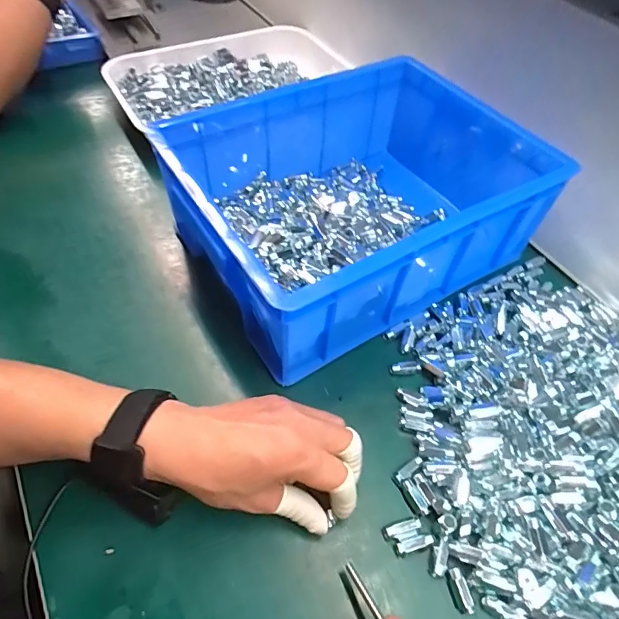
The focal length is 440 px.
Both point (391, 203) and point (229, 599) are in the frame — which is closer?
point (229, 599)

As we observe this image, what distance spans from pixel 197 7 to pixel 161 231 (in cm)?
59.3

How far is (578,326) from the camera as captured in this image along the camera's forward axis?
426mm

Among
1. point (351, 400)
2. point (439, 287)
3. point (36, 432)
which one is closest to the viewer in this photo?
point (36, 432)

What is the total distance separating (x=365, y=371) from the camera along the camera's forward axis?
41.9cm

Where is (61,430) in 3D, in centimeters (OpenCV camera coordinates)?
(-17.1, 8.3, 30.5)

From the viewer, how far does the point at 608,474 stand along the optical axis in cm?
33.5

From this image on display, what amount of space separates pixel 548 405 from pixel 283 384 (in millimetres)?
224

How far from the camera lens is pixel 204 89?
0.660 m

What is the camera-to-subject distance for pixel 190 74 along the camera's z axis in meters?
0.696

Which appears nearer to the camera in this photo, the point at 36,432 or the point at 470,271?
the point at 36,432

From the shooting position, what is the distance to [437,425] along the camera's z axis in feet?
1.254

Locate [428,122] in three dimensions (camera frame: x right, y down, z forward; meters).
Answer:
(0.153, -0.241, 0.569)

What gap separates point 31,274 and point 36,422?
224 mm

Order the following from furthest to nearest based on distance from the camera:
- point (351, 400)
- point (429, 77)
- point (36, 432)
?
point (429, 77) → point (351, 400) → point (36, 432)

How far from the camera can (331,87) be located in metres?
0.498

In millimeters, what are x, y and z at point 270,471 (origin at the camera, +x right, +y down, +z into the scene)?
(-25, 104, 283)

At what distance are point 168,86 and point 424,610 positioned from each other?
2.432 feet

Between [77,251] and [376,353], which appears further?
[77,251]

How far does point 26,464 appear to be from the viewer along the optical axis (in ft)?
1.117

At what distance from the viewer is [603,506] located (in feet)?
1.071

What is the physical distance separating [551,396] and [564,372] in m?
0.032

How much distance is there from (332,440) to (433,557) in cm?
12.1
